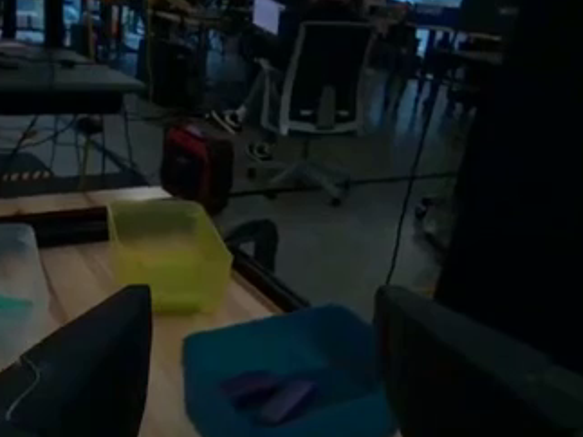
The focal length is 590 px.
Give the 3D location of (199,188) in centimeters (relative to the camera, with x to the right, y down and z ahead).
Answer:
(-48.2, -15.6, 302.3)

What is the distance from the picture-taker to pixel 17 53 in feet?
3.880

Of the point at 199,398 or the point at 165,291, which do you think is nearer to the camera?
the point at 199,398

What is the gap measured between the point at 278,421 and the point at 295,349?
0.095 meters

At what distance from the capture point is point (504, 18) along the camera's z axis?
2.881 metres

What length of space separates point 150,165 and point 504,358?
11.558 feet

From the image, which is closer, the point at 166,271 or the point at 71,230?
the point at 166,271

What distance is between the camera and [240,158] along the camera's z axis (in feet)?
13.036

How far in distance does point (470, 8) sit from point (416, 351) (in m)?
3.365

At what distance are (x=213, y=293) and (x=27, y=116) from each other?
1.866 feet

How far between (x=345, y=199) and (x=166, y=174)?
1.092 meters

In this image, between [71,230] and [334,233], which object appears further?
[334,233]

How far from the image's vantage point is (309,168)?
373.4cm

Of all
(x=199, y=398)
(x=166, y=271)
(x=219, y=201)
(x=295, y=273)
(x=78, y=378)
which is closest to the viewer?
(x=78, y=378)

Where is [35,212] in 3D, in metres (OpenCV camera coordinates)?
(-0.373, -0.009, 0.815)

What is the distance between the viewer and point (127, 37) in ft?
15.372

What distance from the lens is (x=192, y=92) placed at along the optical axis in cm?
446.5

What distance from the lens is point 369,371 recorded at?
1.870ft

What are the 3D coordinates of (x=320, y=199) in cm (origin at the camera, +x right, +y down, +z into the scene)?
(16.1, -11.4, 353.5)

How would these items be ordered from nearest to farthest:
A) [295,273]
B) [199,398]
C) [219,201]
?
[199,398] < [295,273] < [219,201]

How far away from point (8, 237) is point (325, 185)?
10.001 feet

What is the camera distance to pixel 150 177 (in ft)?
10.978

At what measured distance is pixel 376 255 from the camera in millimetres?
2929
